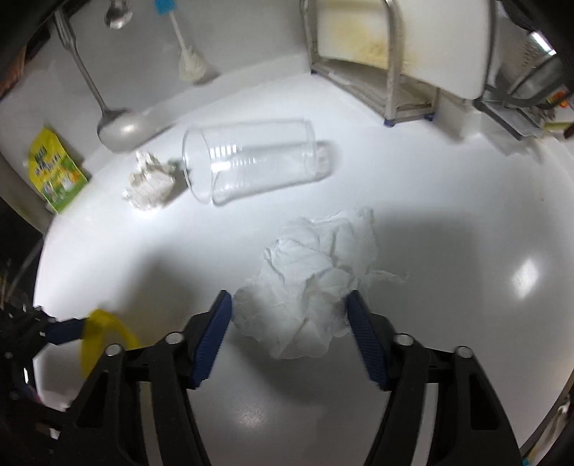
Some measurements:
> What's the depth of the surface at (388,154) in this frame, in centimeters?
~18.5 cm
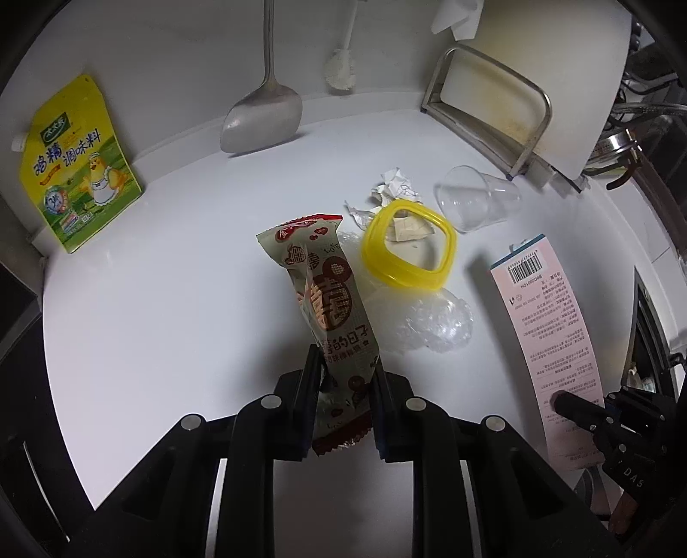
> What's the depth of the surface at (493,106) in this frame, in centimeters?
~29.8 cm
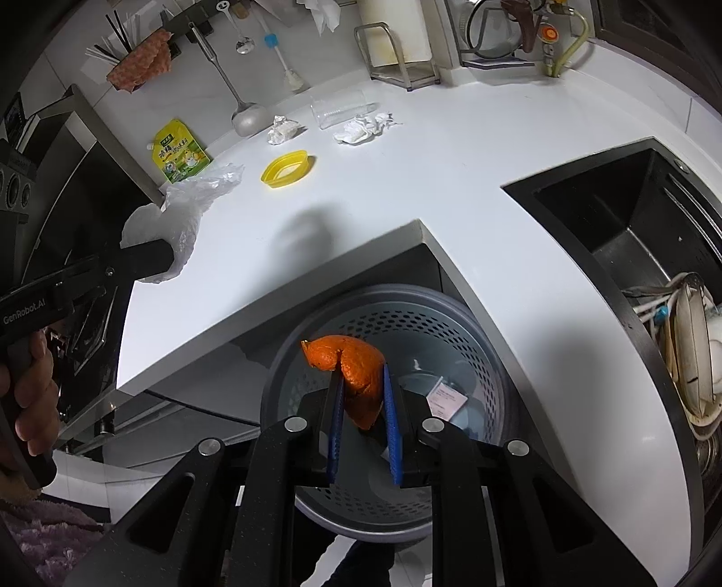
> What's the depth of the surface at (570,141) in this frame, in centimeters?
~24.9 cm
